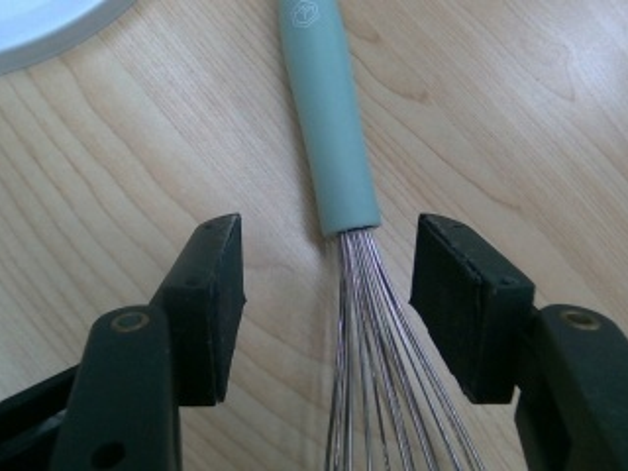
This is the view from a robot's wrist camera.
Let me check the distance from the teal handle @ 328,118 to the spot at pixel 104,146.
Answer: 8.5 cm
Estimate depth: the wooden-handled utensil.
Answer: This image doesn't seem to have a wooden-handled utensil in it.
